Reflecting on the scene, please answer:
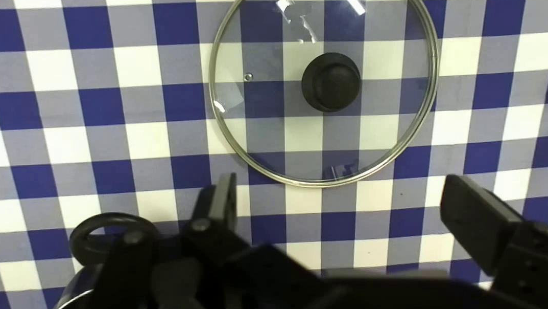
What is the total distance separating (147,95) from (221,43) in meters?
0.096

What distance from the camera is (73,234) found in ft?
1.068

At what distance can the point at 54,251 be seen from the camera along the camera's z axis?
1.470ft

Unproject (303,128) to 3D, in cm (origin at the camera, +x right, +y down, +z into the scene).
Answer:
(3.3, -2.9, 42.2)

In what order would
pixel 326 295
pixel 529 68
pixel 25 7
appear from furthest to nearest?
pixel 529 68 → pixel 25 7 → pixel 326 295

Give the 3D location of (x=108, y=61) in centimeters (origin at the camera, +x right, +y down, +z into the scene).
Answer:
(-17.1, -9.6, 38.2)

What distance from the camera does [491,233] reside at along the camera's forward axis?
5.11 inches

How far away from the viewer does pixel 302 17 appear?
383mm

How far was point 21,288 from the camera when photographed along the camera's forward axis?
462 millimetres

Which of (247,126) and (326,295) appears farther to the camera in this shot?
(247,126)

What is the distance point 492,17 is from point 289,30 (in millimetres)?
217

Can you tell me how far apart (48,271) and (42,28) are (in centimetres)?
28.5

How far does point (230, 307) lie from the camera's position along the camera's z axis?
10.0 centimetres

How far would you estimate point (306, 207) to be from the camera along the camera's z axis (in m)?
0.455

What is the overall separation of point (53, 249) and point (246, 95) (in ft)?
0.973

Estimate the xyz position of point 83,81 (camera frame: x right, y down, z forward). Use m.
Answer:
(-0.199, -0.077, 0.387)

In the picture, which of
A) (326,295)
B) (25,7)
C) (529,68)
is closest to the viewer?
(326,295)

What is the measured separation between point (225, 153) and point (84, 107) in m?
0.159

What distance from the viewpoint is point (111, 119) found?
0.402 meters

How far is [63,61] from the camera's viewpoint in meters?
0.379

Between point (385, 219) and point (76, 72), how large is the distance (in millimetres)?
390

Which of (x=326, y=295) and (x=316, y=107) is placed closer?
(x=326, y=295)

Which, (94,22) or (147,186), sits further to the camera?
(147,186)
